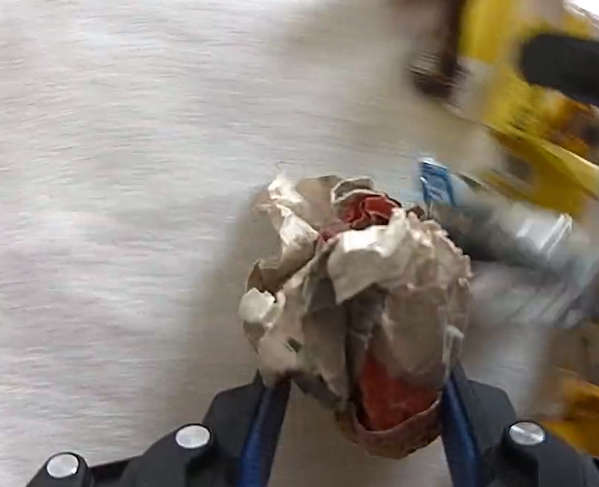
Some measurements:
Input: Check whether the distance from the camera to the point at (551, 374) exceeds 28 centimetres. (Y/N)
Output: N
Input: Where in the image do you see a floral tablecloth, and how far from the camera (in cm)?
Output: I don't see a floral tablecloth.
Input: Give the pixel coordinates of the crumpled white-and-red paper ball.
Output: (357, 277)
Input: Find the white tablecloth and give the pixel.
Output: (109, 108)
